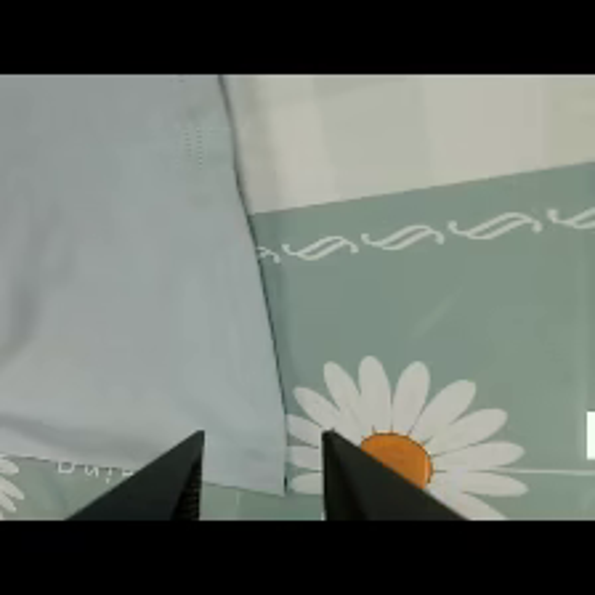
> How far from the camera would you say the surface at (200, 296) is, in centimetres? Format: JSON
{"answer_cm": 29.9}
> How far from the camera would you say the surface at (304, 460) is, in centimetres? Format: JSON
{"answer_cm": 32.4}
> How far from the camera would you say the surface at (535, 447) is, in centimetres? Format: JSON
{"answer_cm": 27.3}
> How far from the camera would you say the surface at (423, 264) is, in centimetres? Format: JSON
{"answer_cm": 25.2}
